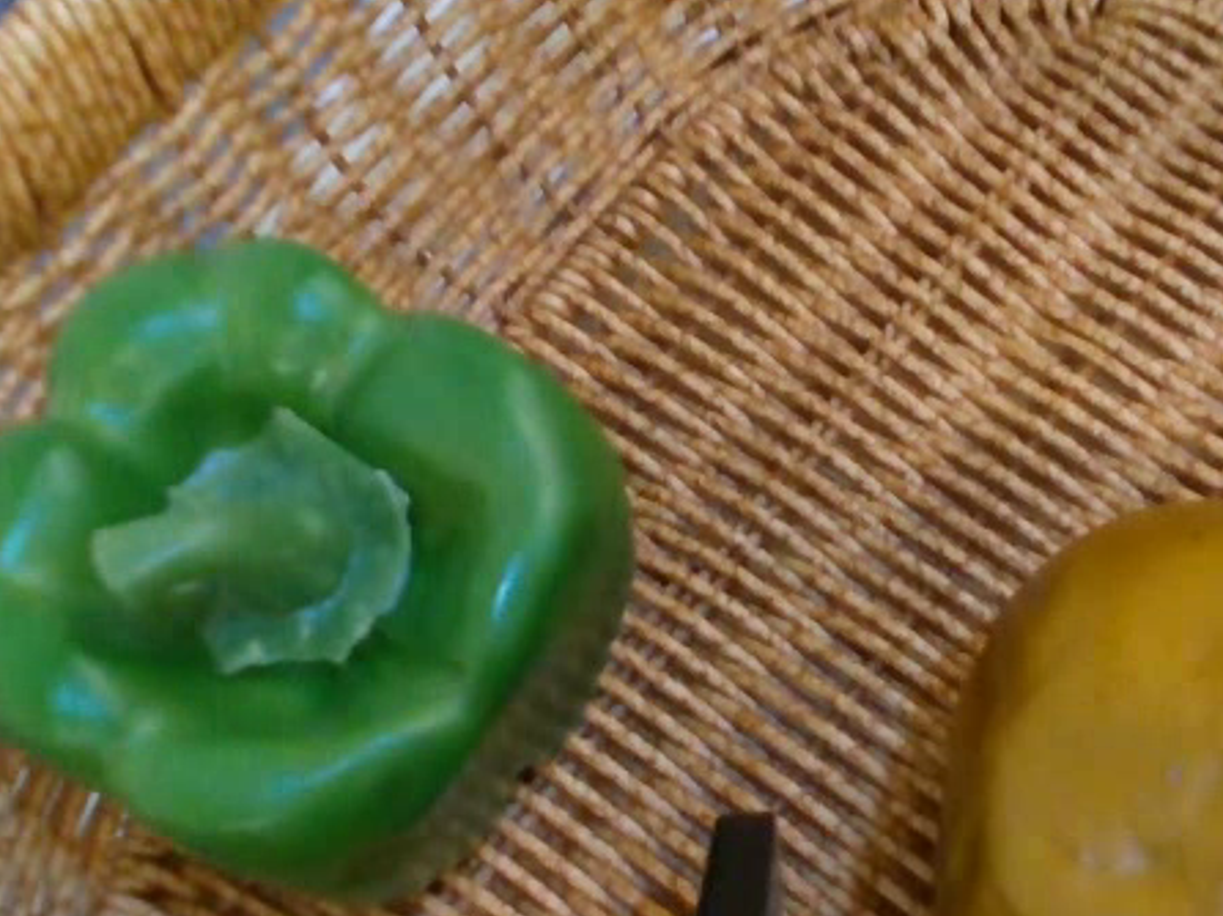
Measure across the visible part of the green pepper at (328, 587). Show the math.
Physical span ~ 7.6 cm
Endpoints: (47, 414), (565, 733)
Span in pixels = sqrt((565 - 47)**2 + (733 - 414)**2) = 608 px
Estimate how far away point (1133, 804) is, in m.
0.188
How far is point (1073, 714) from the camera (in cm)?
19.5
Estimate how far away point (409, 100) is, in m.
0.261
